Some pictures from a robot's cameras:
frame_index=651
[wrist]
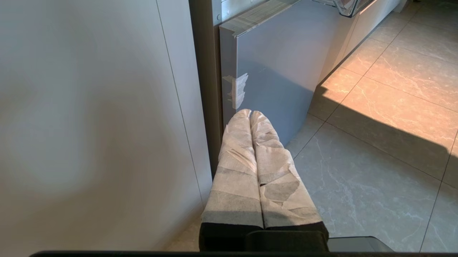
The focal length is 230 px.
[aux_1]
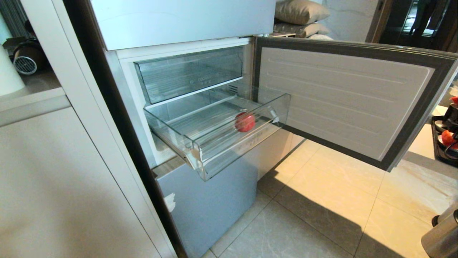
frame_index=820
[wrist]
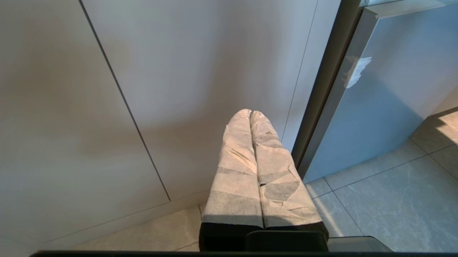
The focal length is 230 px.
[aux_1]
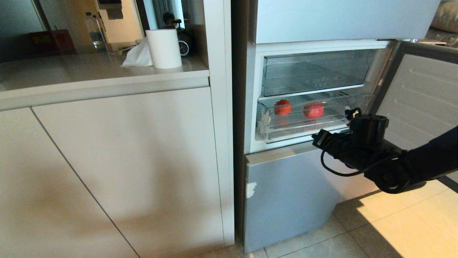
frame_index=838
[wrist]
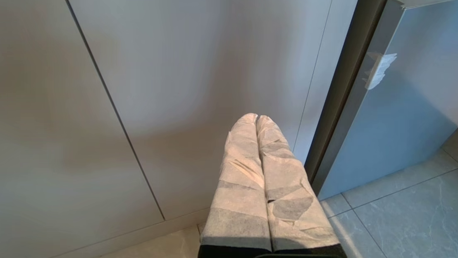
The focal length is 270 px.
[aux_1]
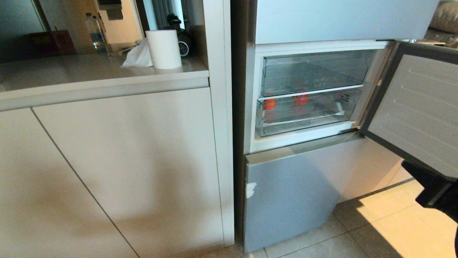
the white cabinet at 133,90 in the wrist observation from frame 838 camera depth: 19.8 in.
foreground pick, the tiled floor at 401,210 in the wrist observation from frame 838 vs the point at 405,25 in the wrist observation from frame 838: The point at 405,25 in the wrist observation from frame 838.
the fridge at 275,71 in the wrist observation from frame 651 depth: 25.7 in.
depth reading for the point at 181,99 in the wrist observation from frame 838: 22.2 in.
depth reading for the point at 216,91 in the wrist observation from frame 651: 23.3 in.
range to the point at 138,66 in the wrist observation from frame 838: 18.7 in.
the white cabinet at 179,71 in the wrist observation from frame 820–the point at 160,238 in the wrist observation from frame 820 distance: 28.1 in.
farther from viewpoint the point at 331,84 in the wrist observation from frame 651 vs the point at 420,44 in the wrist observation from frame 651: The point at 420,44 in the wrist observation from frame 651.
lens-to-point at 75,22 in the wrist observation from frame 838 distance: 15.6 in.
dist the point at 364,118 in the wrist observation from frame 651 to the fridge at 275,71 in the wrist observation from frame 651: 38.3 in.
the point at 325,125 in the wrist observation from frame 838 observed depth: 33.3 in.
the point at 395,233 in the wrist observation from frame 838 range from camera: 39.4 in.
